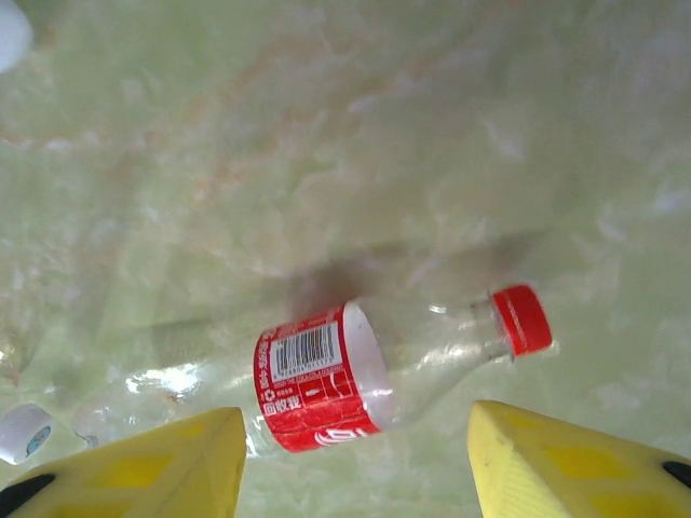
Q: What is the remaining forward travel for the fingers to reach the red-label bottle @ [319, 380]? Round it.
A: 7 centimeters
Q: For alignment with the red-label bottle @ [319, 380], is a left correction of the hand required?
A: yes
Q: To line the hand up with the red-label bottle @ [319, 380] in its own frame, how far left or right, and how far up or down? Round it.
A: left by 1 centimeter, down by 5 centimeters
